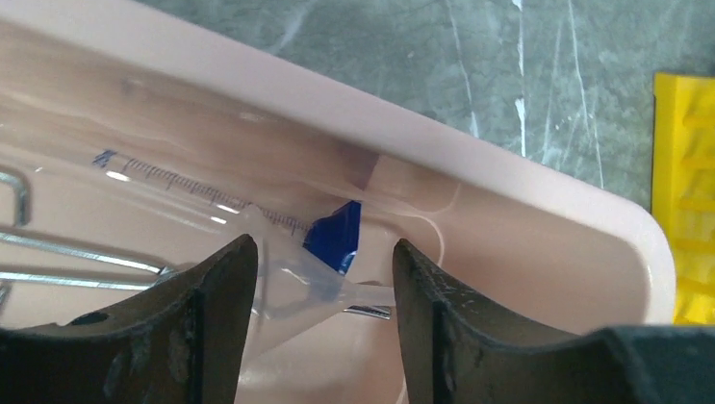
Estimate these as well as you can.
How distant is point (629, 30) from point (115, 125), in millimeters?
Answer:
356
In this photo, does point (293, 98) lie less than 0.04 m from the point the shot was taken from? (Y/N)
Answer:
N
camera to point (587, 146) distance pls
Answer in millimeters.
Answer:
311
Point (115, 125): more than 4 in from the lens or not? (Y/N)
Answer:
Y
